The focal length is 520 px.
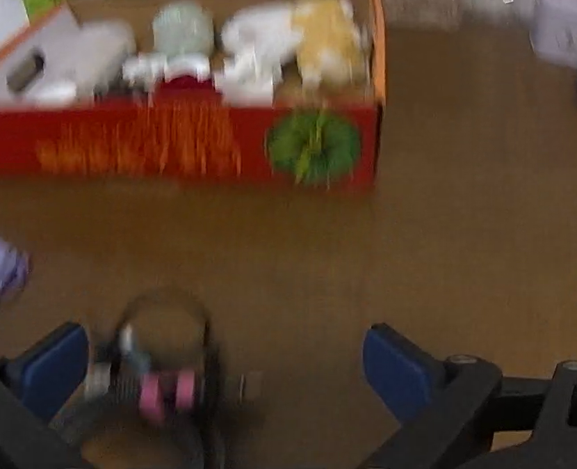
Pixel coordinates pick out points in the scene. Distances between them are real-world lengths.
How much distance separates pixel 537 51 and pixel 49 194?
477 millimetres

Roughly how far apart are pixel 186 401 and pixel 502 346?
0.511 feet

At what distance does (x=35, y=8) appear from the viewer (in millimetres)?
610

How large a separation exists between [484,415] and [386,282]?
19.5 cm

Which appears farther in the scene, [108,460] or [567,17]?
[567,17]

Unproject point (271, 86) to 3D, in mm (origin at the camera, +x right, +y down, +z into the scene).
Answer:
(-13, -120, 410)

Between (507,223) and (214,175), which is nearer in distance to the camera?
(507,223)

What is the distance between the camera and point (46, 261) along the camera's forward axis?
0.300m

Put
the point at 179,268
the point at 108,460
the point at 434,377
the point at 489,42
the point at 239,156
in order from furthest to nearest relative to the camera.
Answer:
the point at 489,42 → the point at 239,156 → the point at 179,268 → the point at 108,460 → the point at 434,377

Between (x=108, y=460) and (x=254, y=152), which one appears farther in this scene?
(x=254, y=152)

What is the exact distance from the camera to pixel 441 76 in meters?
0.435

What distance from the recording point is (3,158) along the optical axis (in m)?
0.346

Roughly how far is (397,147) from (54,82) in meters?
0.313

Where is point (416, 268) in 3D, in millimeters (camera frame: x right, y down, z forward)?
(71, 19, 283)

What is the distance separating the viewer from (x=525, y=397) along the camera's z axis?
0.090 meters

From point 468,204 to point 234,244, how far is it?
0.491ft

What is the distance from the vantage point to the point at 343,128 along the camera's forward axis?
0.950ft

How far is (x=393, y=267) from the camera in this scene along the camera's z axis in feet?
0.936

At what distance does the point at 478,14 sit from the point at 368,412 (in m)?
0.492

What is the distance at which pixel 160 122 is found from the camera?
303 mm

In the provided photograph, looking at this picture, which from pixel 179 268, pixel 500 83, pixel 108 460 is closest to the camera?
pixel 108 460

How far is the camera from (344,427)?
220 millimetres

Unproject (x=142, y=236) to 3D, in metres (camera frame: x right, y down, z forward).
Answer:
(-0.090, 0.001, 0.312)
